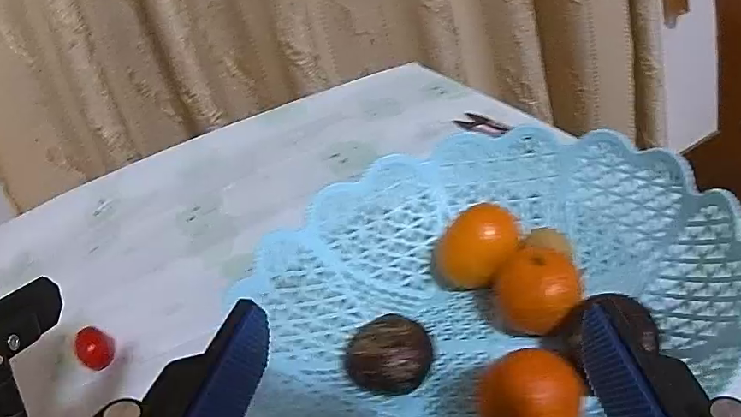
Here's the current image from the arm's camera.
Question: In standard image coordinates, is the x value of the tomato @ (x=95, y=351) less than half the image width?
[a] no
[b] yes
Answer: [b]

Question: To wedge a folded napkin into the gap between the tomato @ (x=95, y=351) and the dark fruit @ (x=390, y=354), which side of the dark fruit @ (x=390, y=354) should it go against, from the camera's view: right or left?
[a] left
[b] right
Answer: [a]

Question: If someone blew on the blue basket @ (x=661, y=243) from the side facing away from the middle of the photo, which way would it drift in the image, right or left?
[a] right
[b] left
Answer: [b]

